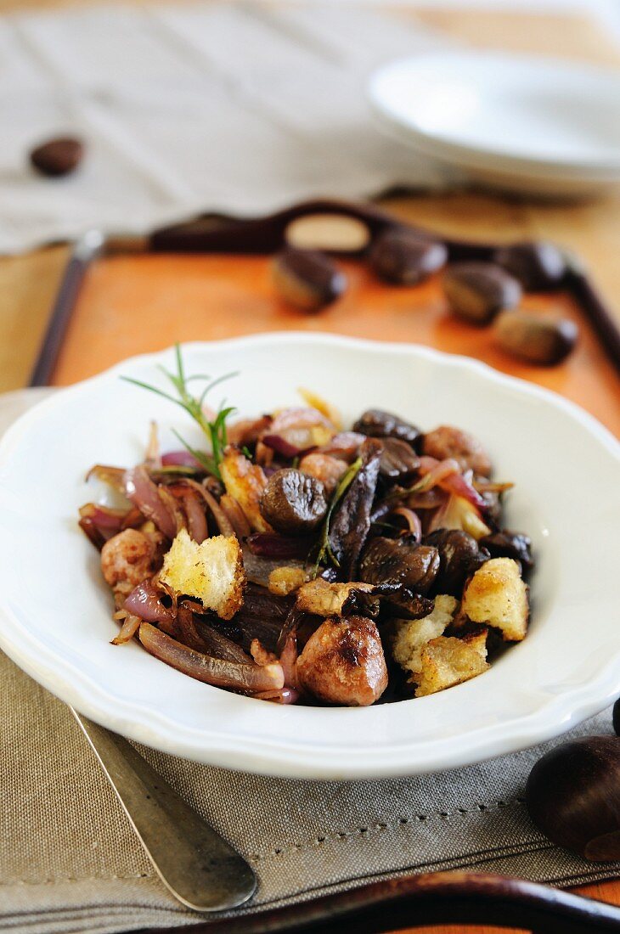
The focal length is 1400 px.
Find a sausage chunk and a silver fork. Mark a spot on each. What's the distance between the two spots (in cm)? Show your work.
Sausage chunk: pixel (345, 662), depth ≈ 46.9 cm
Silver fork: pixel (171, 829), depth ≈ 46.1 cm
Difference across the image ≈ 7.8 cm
Depth difference = 46.9 − 46.1 = 0.8 cm
Distance = √(difference across the image² + depth difference²) = √(7.8² + 0.8²) = 7.8 cm
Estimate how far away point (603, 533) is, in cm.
53.4
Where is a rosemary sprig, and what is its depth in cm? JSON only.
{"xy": [195, 411], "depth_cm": 57.3}
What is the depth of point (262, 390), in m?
0.618
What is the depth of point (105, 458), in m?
0.569
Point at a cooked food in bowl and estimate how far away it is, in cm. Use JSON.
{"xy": [315, 553], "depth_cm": 51.9}
